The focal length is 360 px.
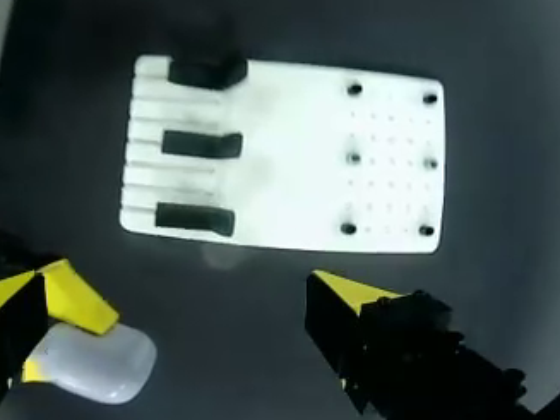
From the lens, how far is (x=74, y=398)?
0.310 meters

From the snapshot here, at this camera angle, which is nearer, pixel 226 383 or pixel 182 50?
pixel 182 50

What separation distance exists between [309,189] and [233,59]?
0.126m

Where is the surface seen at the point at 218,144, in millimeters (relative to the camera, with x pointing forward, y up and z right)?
(282, 52, -49)

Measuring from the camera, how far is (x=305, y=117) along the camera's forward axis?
0.309 m

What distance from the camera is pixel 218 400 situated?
32.7cm

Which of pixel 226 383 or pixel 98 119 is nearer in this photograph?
pixel 98 119

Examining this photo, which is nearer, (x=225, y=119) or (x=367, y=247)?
(x=225, y=119)

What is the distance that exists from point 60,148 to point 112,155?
0.055m

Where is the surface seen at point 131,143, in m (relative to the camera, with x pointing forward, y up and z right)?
(0.293, 0.057, -0.129)

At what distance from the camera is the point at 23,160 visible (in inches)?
11.35

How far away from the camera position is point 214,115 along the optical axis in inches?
11.82

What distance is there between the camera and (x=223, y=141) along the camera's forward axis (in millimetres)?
279

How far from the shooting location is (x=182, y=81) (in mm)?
275

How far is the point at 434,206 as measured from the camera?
32.7cm

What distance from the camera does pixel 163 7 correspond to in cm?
29.4

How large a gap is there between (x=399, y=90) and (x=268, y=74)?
12.6 cm

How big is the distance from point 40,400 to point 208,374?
0.201 metres

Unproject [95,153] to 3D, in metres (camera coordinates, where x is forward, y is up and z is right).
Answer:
(0.297, 0.049, -0.168)

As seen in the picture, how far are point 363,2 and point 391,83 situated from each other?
0.087m

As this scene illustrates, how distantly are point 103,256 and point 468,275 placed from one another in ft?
1.191
